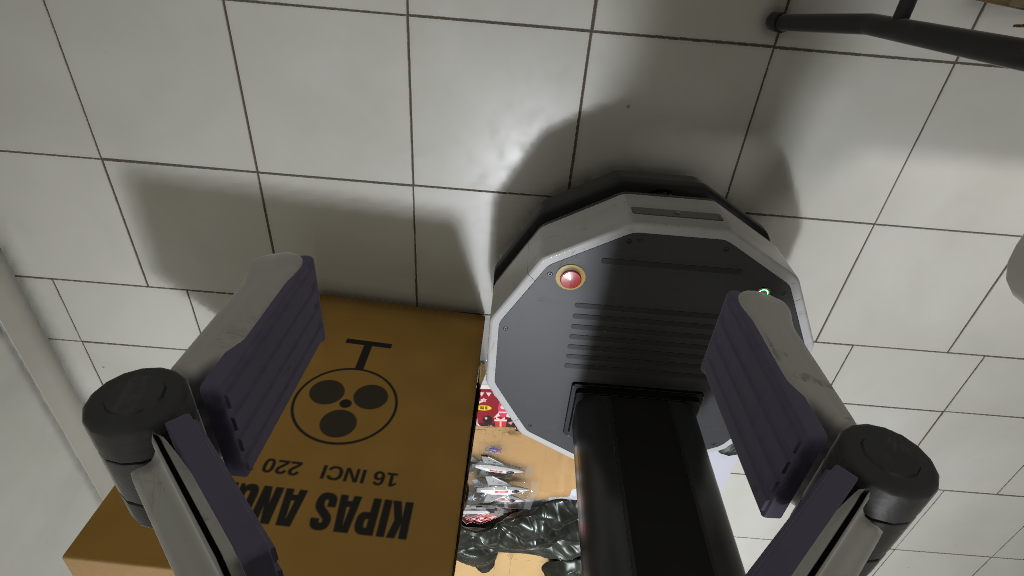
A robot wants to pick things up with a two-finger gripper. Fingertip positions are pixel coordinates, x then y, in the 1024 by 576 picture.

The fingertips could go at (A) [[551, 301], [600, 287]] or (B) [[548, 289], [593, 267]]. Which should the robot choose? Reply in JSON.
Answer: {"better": "B", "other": "misses"}

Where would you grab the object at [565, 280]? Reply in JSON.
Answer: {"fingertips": [[553, 279], [589, 276]]}

